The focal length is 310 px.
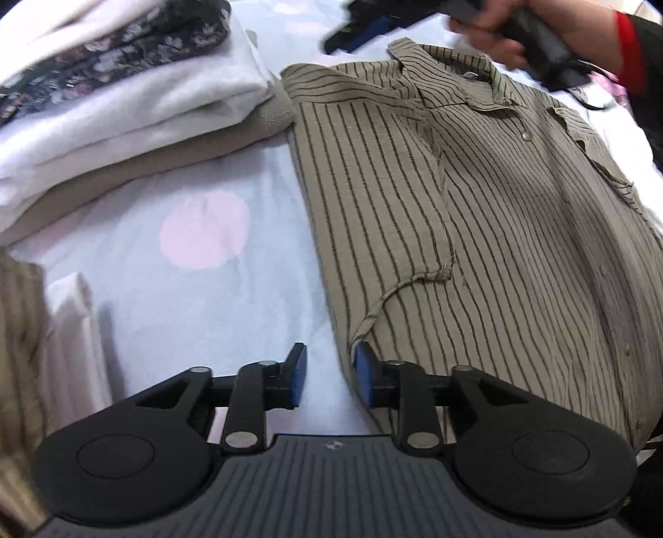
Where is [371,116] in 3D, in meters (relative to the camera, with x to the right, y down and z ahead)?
(0.036, -0.148, 0.259)

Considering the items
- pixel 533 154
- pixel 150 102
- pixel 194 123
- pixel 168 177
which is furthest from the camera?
pixel 533 154

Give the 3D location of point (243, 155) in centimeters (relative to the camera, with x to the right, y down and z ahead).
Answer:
(-7.9, -10.6, 25.2)

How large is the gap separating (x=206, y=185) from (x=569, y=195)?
416 millimetres

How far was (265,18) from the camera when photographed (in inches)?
15.97

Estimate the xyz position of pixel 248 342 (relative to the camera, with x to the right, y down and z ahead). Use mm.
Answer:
(-55, 44, 194)

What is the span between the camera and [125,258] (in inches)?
8.05

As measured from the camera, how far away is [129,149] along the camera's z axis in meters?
0.174

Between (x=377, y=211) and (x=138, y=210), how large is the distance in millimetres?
197

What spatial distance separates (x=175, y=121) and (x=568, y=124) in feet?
1.877

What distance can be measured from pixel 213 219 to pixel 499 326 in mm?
236

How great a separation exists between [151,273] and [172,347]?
0.059m

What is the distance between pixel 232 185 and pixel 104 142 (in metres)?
0.114

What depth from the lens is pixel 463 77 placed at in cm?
36.5

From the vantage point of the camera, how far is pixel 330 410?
18.3 centimetres

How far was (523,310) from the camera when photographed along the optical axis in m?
0.223

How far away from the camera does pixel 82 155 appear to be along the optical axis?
159 millimetres

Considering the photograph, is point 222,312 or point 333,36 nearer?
point 222,312

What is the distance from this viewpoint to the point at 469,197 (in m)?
0.255

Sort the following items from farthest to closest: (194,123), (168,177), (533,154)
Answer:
(533,154) → (168,177) → (194,123)

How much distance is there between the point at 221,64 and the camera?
0.163m

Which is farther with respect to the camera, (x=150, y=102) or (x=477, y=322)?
(x=477, y=322)

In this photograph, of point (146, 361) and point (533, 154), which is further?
point (533, 154)
